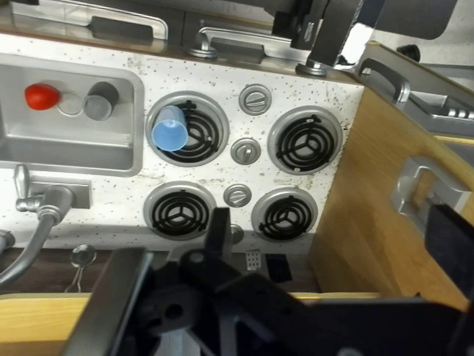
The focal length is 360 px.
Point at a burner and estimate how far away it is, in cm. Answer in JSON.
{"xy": [305, 134], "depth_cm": 60.9}
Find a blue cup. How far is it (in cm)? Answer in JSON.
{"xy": [169, 132], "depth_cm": 49.4}
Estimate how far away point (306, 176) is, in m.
0.662
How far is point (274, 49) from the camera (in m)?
0.665
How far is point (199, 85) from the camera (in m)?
0.551
